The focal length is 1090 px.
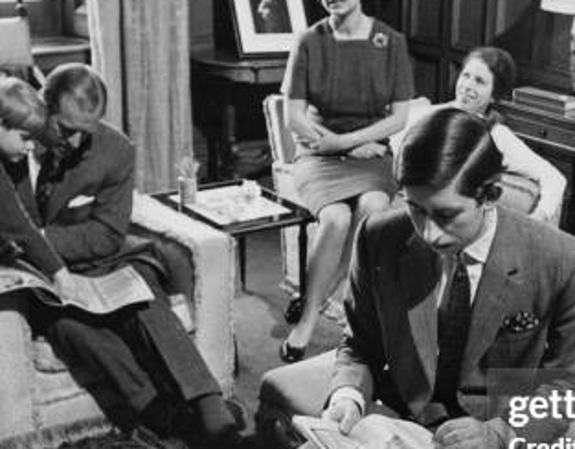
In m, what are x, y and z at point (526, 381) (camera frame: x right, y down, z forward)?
(0.44, 0.29, 1.99)

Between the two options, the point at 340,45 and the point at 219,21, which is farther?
the point at 219,21

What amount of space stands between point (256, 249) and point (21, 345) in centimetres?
192

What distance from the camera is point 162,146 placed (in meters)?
5.16

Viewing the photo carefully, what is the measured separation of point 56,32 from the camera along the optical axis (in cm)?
540

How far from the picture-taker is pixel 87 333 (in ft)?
9.55

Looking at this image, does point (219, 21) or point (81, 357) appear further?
point (219, 21)

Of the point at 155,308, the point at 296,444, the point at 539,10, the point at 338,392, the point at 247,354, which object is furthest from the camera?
the point at 539,10

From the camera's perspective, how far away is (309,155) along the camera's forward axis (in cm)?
383

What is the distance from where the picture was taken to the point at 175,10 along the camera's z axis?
16.6 feet

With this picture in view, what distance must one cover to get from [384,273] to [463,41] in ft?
11.5

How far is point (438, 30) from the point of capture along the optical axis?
544 cm

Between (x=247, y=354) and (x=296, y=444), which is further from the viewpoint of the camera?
(x=247, y=354)

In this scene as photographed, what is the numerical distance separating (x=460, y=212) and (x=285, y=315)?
2.16 metres

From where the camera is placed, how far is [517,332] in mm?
1956

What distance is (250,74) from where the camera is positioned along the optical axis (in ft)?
16.4

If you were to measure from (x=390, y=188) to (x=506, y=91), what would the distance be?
0.58 metres

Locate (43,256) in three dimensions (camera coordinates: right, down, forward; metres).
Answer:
(-0.62, 0.08, 2.87)

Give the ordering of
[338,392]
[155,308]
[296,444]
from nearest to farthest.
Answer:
[338,392]
[296,444]
[155,308]

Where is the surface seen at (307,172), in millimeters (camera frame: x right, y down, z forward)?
(70, -179, 3768)

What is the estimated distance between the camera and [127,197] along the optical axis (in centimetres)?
307

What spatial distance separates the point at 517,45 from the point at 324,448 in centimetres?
353

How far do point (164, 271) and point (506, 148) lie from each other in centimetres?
113
